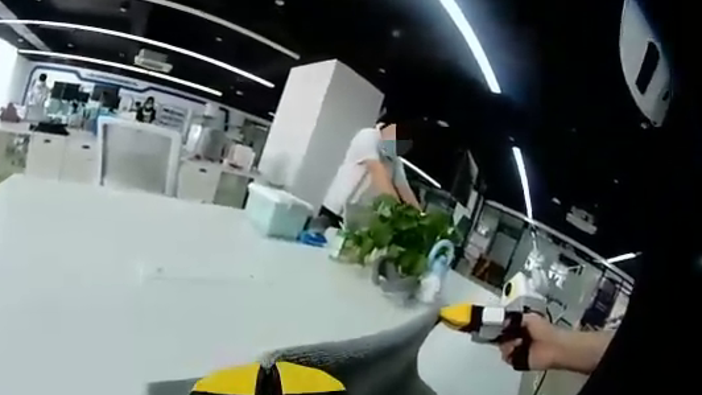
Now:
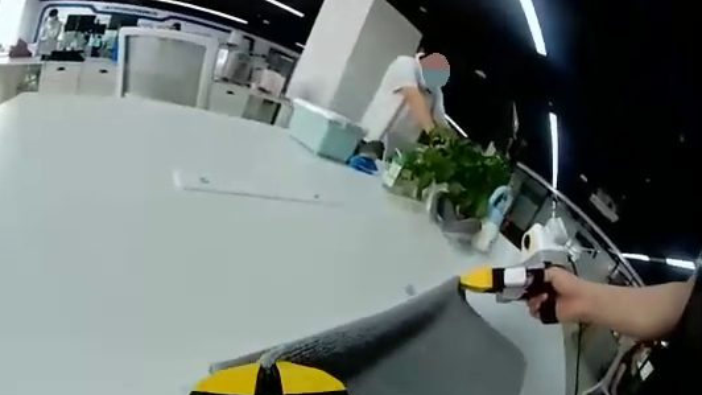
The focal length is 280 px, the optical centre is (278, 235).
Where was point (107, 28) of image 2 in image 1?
[90, 97]
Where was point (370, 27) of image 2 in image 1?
[332, 95]
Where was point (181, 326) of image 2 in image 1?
[137, 366]
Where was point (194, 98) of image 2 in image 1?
[163, 186]
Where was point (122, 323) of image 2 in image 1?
[102, 361]
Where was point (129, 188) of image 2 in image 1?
[107, 276]
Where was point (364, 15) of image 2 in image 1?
[326, 84]
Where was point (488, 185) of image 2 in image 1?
[425, 243]
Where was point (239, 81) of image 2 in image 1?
[212, 157]
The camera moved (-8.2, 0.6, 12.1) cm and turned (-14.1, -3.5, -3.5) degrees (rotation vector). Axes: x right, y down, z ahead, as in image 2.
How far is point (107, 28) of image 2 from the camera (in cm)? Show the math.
Match in image 1: (90, 97)
Lens distortion: too large to triangulate
Depth ≈ 335.4 cm
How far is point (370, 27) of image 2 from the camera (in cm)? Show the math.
Match in image 1: (332, 95)
Lens distortion: too large to triangulate
Depth ≈ 251.5 cm
